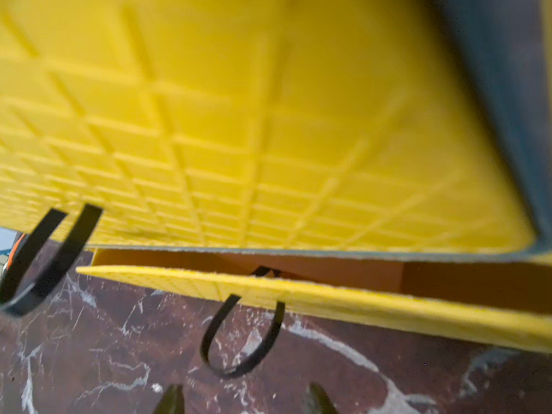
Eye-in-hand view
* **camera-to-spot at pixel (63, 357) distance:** 307 mm
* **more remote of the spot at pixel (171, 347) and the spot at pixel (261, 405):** the spot at pixel (171, 347)
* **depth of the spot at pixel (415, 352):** 141 mm
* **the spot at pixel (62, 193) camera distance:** 80 mm
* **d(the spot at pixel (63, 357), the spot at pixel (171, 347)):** 153 mm
